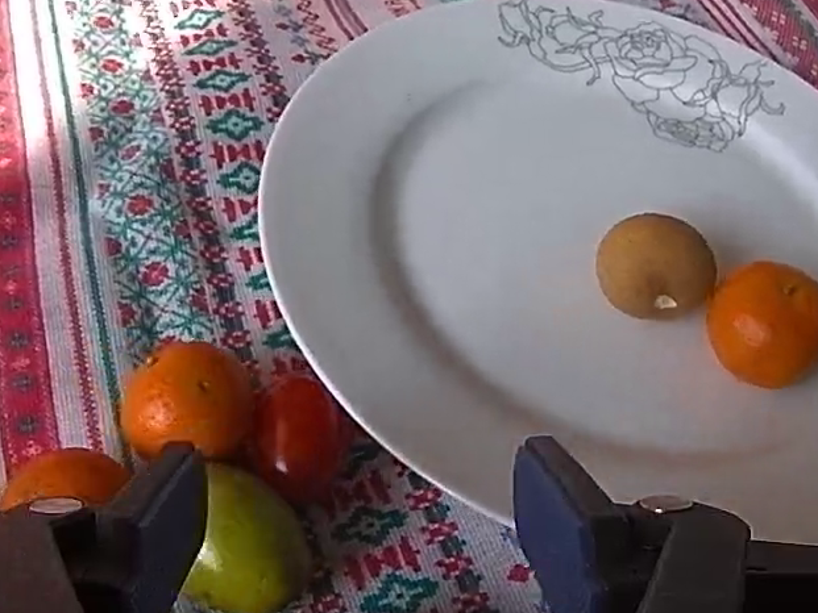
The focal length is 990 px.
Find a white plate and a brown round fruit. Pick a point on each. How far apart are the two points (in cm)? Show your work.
White plate: at (452, 163), depth ~ 28.4 cm
Brown round fruit: at (657, 270), depth ~ 23.7 cm
Gap across the image ~ 5.5 cm
Depth gap = 28.4 - 23.7 = 4.7 cm
Straight-line distance = sqrt(gap across the image**2 + depth gap**2) = sqrt(5.5**2 + 4.7**2) = 7.2 cm
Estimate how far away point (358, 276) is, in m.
0.245
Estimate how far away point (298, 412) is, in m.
0.211
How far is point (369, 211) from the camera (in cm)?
26.2
